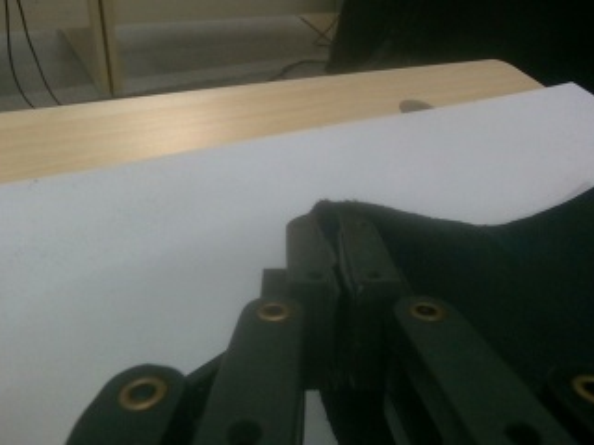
please estimate depth for the spot at (x=548, y=139)
Measure in mm. A rough figure will do.
=> Approximately 400 millimeters.
ok so the spot at (x=555, y=30) and the spot at (x=383, y=34), which one is further away from the camera in this shot
=> It would be the spot at (x=383, y=34).
Distance of the spot at (x=587, y=32) from the lens (mm)? A rough figure will do.
=> The spot at (x=587, y=32) sits about 1005 millimeters away.
What's the camera's distance to the spot at (x=453, y=347) (mm)? A rough figure will do.
=> Roughly 61 millimeters from the viewpoint.
